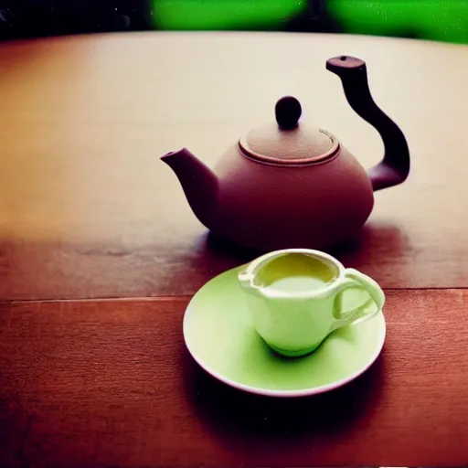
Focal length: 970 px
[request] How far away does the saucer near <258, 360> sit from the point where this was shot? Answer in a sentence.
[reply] Along the camera's viewing axis, the saucer near <258, 360> is 0.646 meters out.
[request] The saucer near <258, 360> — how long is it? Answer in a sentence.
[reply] The actual length of the saucer near <258, 360> is close to 0.130 meters.
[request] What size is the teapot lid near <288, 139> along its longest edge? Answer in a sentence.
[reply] At its longest, the teapot lid near <288, 139> measures roughly 0.075 meters.
